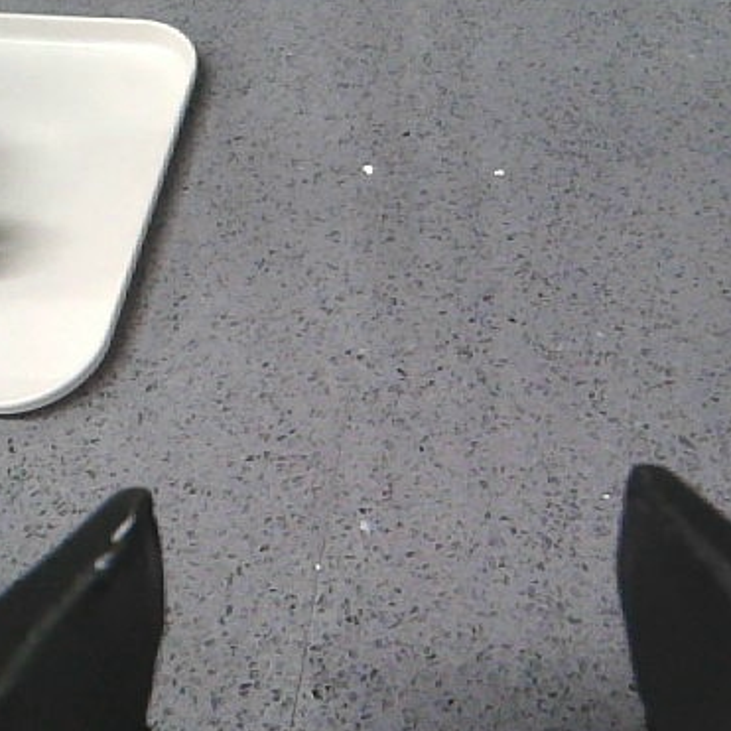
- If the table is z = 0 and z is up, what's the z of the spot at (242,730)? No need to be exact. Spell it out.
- zero inches
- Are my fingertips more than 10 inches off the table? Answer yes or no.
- no
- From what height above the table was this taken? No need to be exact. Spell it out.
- twelve inches
